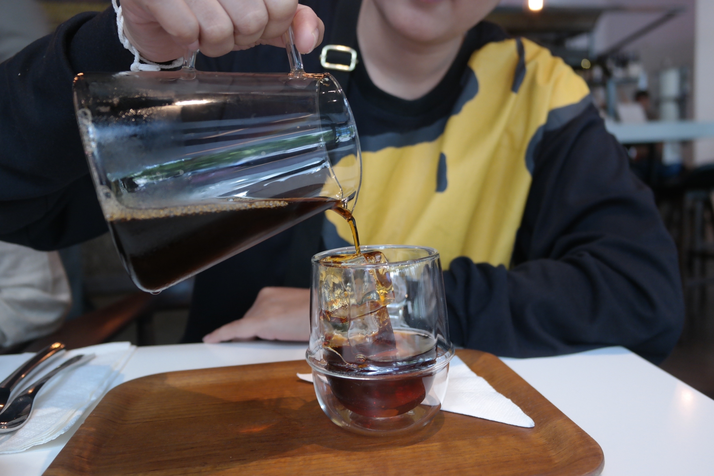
A ruler laid along the glass rim at (374,248) would read about 8 centimetres.
The distance from the camera to the glass rim at (374,248) is 45 centimetres.
A gripper closing on the glass carafe at (213,161) needs an opening of about 10 centimetres.
Comparing the glass carafe at (213,161) and the white paper napkin at (473,398), the smaller distance from the camera belongs to the glass carafe.
